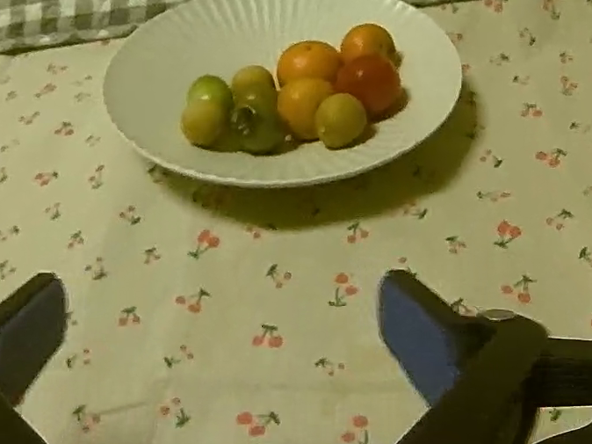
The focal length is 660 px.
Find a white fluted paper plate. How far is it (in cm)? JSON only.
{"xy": [234, 28], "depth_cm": 44.2}
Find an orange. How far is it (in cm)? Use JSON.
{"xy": [307, 60], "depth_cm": 38.0}
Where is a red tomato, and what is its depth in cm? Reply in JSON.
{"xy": [371, 76], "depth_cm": 34.4}
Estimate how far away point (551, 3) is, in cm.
42.3
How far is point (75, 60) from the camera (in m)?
0.502
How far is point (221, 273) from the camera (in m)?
0.310
